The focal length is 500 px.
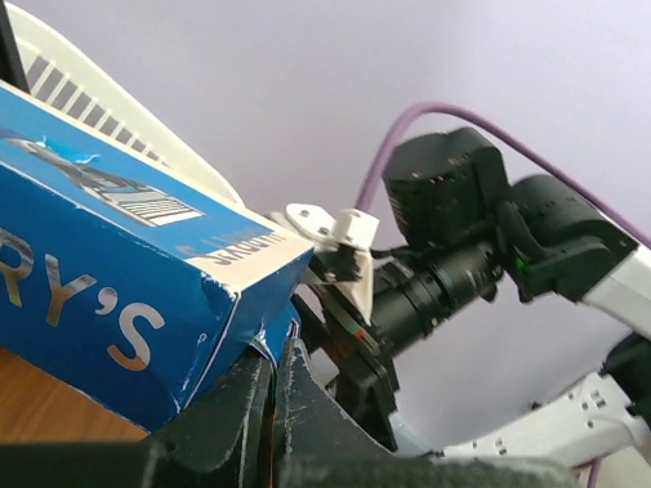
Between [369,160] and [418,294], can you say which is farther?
[369,160]

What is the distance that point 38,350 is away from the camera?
107mm

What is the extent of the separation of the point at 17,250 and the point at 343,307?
0.211 metres

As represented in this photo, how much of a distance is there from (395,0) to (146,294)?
61.1 centimetres

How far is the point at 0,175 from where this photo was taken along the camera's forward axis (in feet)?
0.340

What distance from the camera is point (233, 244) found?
12.7 centimetres

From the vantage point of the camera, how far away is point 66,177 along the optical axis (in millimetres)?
113

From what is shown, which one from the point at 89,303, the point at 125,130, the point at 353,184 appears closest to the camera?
the point at 89,303

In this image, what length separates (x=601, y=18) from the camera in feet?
2.004

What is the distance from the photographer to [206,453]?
6.8 cm

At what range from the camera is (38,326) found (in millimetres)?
106

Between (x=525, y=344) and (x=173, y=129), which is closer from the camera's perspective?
(x=173, y=129)

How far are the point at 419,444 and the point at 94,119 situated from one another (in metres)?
0.725

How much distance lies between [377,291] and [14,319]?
0.806 feet

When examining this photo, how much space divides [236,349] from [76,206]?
0.154 ft

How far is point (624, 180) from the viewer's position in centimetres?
68.4

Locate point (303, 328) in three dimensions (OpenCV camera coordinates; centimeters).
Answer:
(-1.6, 6.3, 37.0)

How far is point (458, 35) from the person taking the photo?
628 millimetres

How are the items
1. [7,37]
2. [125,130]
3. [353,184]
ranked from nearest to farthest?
[7,37] < [125,130] < [353,184]

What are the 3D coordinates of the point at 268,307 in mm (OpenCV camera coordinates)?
(-15, 17, 132)

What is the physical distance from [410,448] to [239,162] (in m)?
0.542

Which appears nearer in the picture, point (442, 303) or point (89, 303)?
point (89, 303)

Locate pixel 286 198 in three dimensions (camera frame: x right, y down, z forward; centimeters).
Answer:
(-5.6, -6.4, 72.6)
